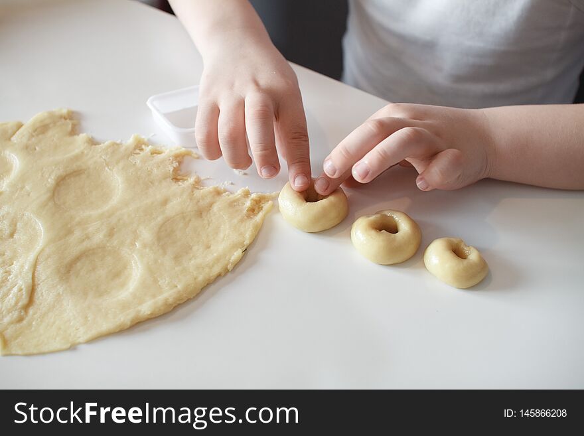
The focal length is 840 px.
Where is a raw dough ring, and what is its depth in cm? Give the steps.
Location: (386, 237)
Endpoints: (351, 235), (421, 238)
Size in pixels = sqrt((421 - 351)**2 + (238 - 235)**2) = 70 px
True size ~ 4.8 cm
Distance from the camera = focal length * true size / size in pixels = 840 * 4.8 / 70 = 57.6 cm
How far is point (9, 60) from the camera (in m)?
0.733
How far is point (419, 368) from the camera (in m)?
0.521
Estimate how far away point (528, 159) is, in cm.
61.2
